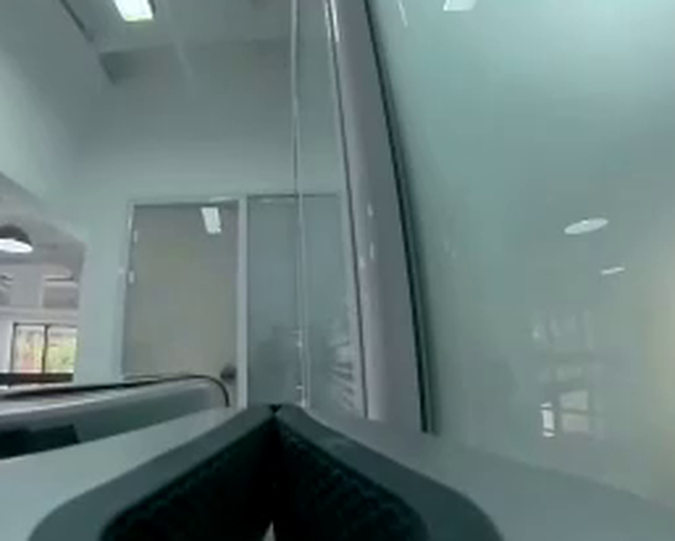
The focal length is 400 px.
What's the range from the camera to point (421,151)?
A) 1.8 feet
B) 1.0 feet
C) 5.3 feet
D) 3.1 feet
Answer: B)
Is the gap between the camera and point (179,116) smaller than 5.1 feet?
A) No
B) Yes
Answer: A)
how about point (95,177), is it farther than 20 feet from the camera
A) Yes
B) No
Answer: B)
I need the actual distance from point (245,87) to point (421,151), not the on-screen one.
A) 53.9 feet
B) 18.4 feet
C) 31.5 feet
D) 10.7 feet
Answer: D)
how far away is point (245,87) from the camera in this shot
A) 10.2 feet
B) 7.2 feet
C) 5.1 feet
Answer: A)
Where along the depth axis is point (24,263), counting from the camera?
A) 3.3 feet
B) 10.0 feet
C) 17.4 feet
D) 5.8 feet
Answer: B)
